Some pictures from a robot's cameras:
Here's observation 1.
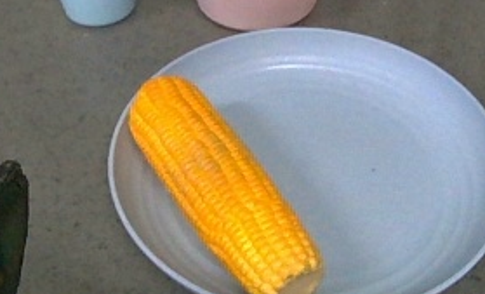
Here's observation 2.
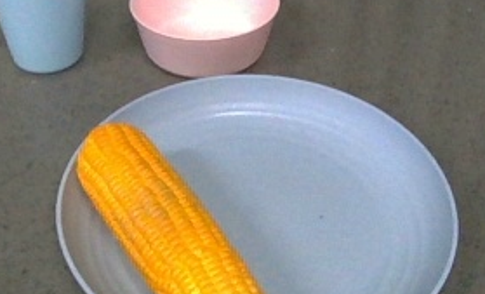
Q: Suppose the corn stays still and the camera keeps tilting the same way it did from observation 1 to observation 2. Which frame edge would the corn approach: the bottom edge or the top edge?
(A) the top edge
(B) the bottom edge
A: B
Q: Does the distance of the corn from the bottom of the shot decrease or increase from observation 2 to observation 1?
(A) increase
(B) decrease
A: A
